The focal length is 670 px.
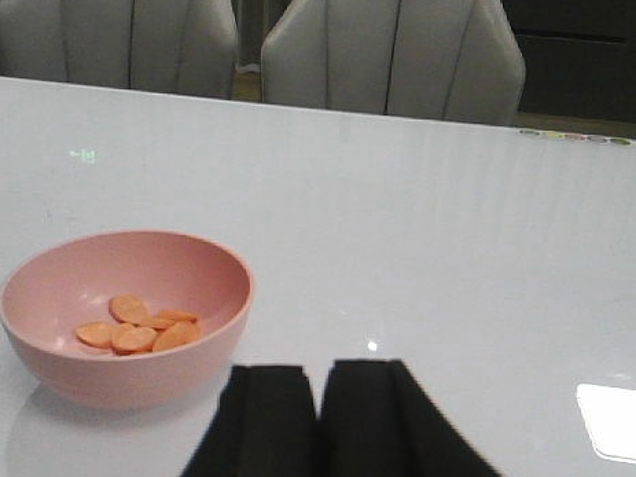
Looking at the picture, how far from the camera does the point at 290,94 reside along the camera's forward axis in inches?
49.77

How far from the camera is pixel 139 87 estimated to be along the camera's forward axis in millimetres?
1412

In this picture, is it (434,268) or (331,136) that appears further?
(331,136)

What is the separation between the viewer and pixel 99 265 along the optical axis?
16.14 inches

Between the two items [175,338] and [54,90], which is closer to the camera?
[175,338]

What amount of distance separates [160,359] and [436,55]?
43.05 inches

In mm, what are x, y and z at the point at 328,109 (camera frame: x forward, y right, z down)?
(1328, 22, -254)

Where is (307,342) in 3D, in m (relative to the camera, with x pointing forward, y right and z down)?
(0.430, -0.007, 0.066)

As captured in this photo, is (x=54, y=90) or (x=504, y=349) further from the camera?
(x=54, y=90)

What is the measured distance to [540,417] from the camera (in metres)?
0.388

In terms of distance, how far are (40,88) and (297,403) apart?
2.924ft

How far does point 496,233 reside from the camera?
60.2 cm

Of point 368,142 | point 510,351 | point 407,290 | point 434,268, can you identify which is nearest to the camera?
point 510,351

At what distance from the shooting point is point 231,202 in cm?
61.6

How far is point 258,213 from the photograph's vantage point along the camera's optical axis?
1.966 feet

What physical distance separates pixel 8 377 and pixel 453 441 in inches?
13.83

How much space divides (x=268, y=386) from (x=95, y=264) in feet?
1.065

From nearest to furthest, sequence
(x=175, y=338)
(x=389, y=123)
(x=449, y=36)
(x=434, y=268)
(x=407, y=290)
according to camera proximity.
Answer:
(x=175, y=338)
(x=407, y=290)
(x=434, y=268)
(x=389, y=123)
(x=449, y=36)

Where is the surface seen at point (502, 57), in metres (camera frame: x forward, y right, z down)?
(1.200, 0.324, -0.319)

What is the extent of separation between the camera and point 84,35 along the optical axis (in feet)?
4.502

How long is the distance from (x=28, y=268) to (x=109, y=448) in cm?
11.0

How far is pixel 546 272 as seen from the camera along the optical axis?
1.786ft

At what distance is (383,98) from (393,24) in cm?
14.1
